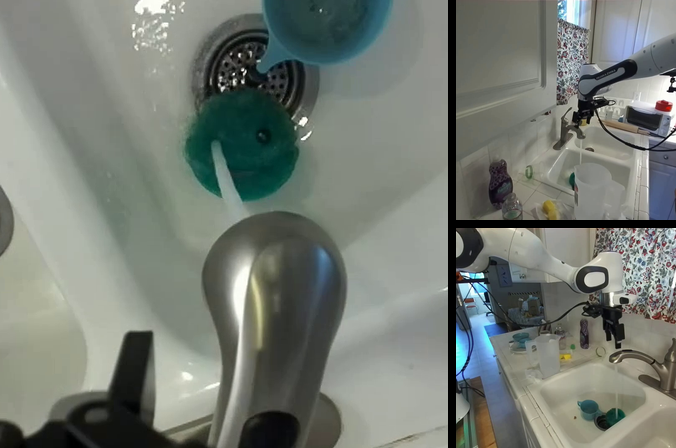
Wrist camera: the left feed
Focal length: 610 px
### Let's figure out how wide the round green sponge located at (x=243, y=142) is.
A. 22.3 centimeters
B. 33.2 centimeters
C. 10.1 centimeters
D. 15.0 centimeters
C.

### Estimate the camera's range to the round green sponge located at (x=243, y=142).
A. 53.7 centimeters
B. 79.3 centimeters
A.

